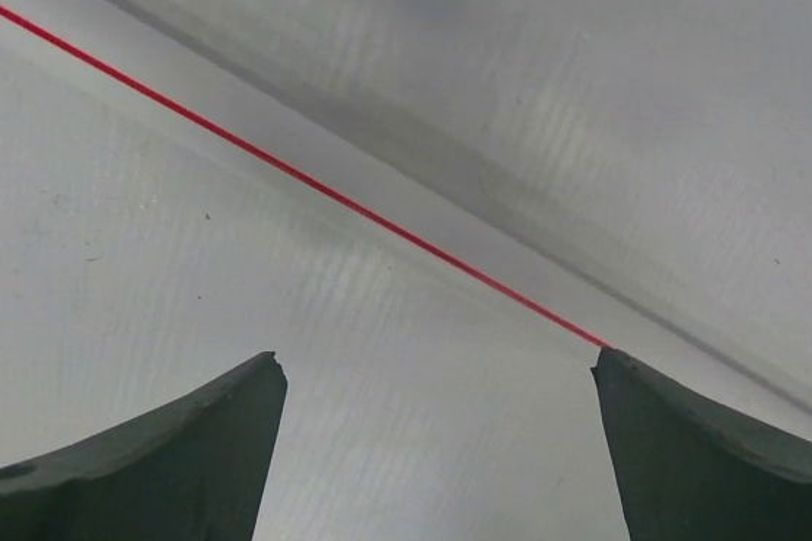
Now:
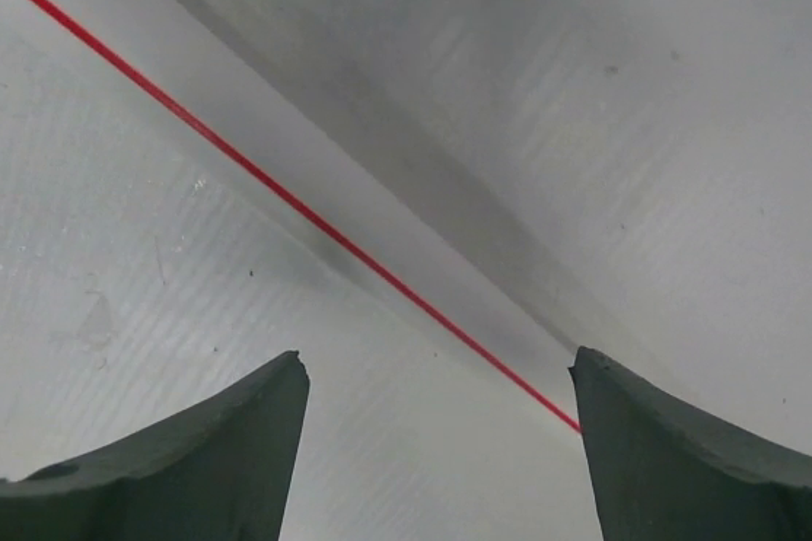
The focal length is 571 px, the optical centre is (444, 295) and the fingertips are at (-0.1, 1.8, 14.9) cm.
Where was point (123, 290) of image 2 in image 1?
[115, 253]
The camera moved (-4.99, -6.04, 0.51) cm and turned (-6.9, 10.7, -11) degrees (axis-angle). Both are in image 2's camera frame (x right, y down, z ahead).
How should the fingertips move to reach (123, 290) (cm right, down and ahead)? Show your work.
Match in image 1: (115, 253)
Lens distortion: small
Corrected for the turn = (115, 253) rotated by (6.9, -10.7, 11) degrees = (-32, 88)
Parallax in y = 88 - 290 = -202 px
Pixels from centre = 88 - 295 = -207 px
Depth = (focal length * move down - pixels from centre * move ahead) / parallax = (571 * (-6.04) - (-207) * 0.51) / (-202) = (-3448.84 - (-105.57)) / (-202) = -3343.27 / (-202) = 16.6 cm
Right of the camera = (x - centre x) * depth / focal length = (123 - 444) * 16.6 / 571 = -9.3 cm
Down from the camera = (y - centre y) * depth / focal length = (290 - 295) * 16.6 / 571 = -0.1 cm
Offset = (right, down, depth) - fingertips = (-9.3, -0.1, 16.6) - (-0.1, 1.8, 14.9) = (-9.2, -1.9, 1.7) cm
Between the fingers? no
